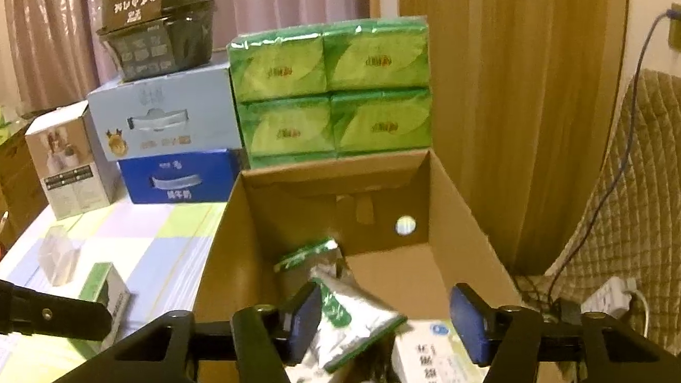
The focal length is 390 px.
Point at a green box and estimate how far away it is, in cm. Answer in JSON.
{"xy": [374, 119], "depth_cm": 49.7}
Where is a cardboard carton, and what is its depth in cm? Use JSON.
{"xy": [353, 201], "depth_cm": 42.7}
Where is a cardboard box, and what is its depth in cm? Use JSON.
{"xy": [181, 112], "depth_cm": 50.0}
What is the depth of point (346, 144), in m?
0.514
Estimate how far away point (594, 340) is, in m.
0.072
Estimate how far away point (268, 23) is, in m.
1.349
